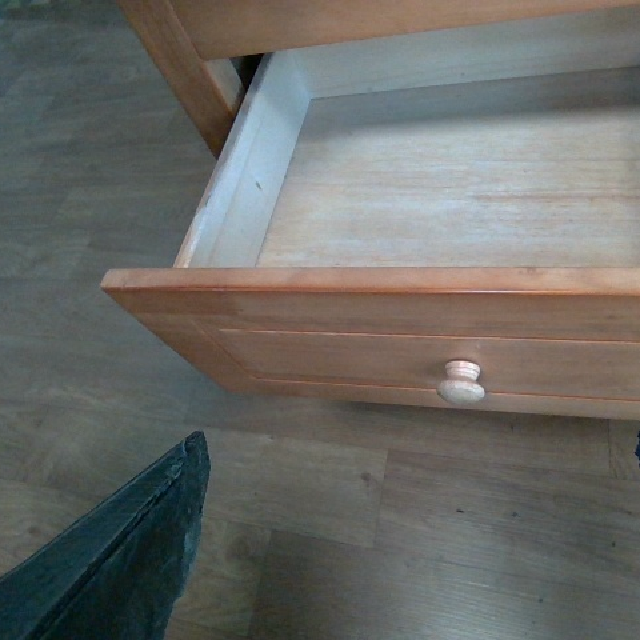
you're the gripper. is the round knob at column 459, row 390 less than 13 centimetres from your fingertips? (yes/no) No
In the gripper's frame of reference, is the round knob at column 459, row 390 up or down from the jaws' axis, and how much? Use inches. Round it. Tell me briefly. You'd move 4 inches down.
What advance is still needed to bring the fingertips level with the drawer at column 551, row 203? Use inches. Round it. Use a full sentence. The approach-axis offset between the TCP and the drawer at column 551, row 203 is 11 inches.
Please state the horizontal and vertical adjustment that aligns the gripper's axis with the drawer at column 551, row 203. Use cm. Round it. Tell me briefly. Go 12 centimetres to the right and 4 centimetres down.
